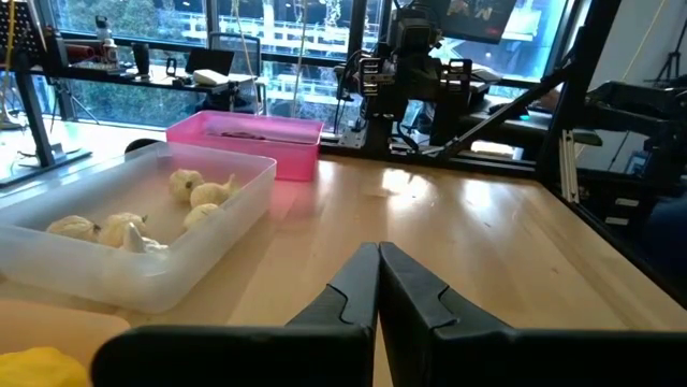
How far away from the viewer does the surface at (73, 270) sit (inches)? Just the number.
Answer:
11.4
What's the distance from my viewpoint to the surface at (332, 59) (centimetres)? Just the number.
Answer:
325.0
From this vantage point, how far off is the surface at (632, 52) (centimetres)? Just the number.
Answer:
268.4
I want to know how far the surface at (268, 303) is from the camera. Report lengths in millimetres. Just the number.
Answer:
323
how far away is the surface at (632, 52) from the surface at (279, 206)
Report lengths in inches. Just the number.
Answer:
133.4
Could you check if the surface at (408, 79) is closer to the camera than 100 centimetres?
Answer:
yes
